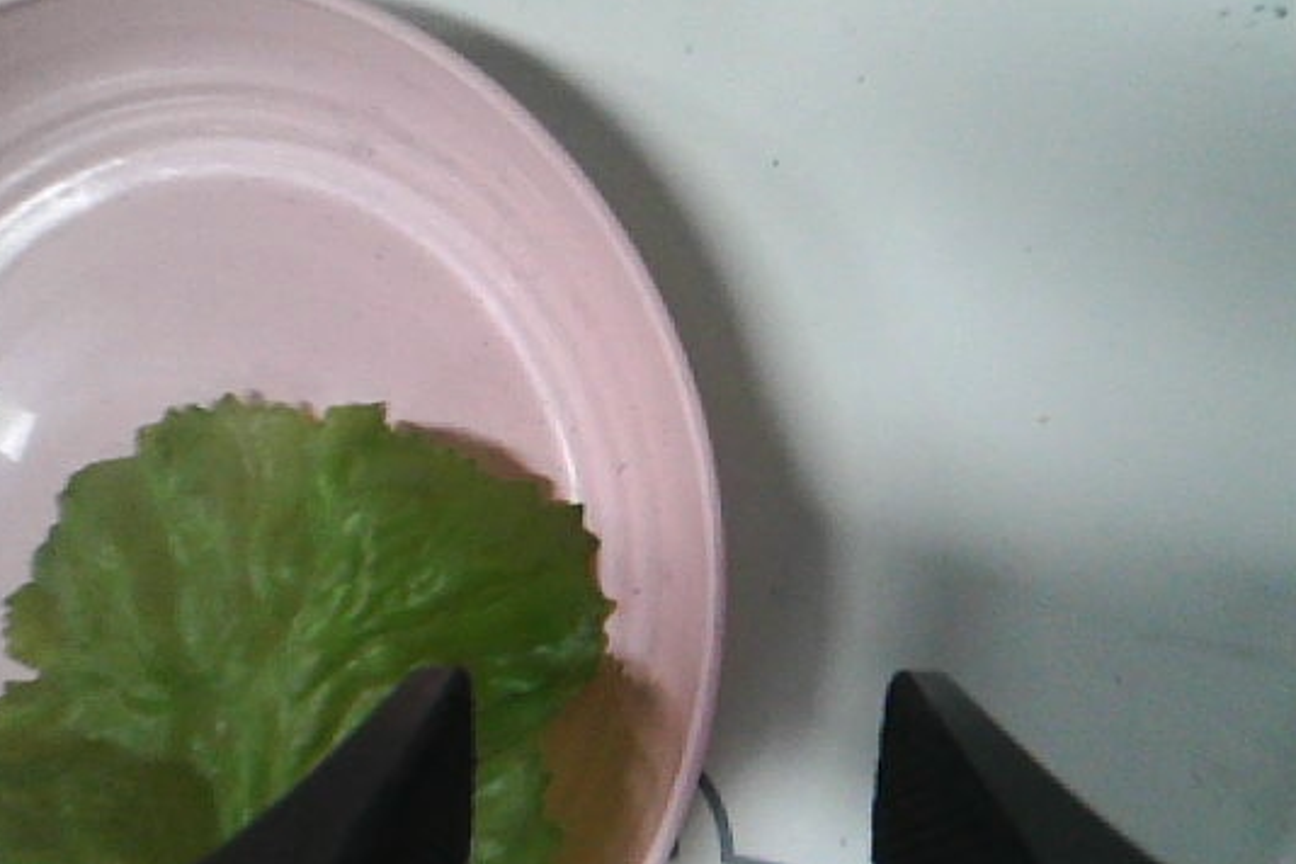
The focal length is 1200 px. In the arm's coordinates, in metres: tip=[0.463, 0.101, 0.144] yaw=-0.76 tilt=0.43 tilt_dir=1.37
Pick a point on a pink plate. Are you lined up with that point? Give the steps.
Pink plate: pixel (200, 180)
Spot straight below the gripper: (791, 637)
Gap right in the image ≈ -0.111 m
Gap up in the image ≈ 0.079 m
Image right, in the arm's axes = (cos(yaw), sin(yaw)) = (cos(-0.76), sin(-0.76)) = (0.725, -0.689)
Image up, in the arm's axes = (-sin(yaw), cos(yaw)) = (0.689, 0.725)
Move = gap right × image right + gap up × image up = -0.111 × (0.725, -0.689) + 0.079 × (0.689, 0.725) = (-0.026, 0.134) m
New position = tip + move = (0.463, 0.101) + (-0.026, 0.134) = (0.437, 0.235) m
Distance to move = √((-0.026)² + 0.134²) = 0.136 m
Lined up (within 0.02 m)? 0.136 ≥ 0.02, so no
